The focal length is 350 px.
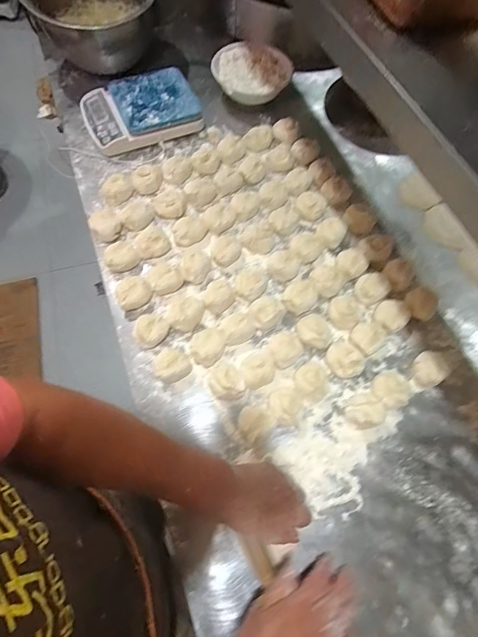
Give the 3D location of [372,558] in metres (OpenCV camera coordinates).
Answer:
(0.170, 0.305, 0.448)

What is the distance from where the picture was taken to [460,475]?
0.488m

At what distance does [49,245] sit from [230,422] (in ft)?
4.322

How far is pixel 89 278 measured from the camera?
1.370 meters

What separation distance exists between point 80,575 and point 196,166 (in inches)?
24.28

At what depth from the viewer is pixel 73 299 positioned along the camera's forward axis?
1365mm

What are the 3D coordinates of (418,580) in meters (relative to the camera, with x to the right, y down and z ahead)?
(0.225, 0.327, 0.440)

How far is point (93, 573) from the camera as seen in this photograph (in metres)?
0.263

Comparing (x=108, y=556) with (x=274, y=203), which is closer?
(x=108, y=556)

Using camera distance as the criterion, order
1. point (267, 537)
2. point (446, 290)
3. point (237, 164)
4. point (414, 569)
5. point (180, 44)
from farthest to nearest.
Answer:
1. point (180, 44)
2. point (237, 164)
3. point (446, 290)
4. point (414, 569)
5. point (267, 537)

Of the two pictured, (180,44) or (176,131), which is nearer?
(176,131)

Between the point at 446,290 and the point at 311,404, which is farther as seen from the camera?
the point at 446,290

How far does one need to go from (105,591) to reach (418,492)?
15.96 inches

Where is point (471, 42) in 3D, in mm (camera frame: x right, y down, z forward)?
(245, -291, 372)

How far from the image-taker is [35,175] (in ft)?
4.641

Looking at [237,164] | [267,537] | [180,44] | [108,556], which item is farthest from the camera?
[180,44]

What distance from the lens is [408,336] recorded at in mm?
559

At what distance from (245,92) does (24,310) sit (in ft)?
3.497

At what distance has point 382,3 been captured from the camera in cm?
37.0

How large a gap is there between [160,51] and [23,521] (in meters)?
0.862

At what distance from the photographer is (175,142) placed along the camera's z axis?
689mm

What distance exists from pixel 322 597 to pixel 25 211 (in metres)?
1.622

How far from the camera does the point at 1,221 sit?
143.2cm
